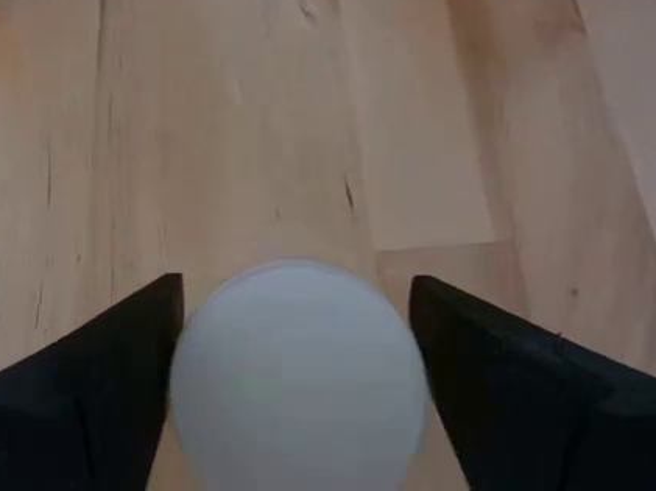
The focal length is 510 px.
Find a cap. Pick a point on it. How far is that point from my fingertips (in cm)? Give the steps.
Where the fingertips would meet: pixel (307, 303), depth ≈ 11.0 cm
Cap: pixel (301, 374), depth ≈ 8.7 cm
Forward = object depth - fingertip depth = 8.7 - 11.0 = -2.3 cm
Right of the fingertips ≈ -0.3 cm
Down from the fingertips ≈ 0.9 cm
Straight-line distance = √(forward² + right² + down²) = √((-2.3)² + (-0.3)² + 0.9²) = 2.5 cm
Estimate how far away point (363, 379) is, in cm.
8.7
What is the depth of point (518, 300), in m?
0.157
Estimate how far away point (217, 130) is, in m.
0.177
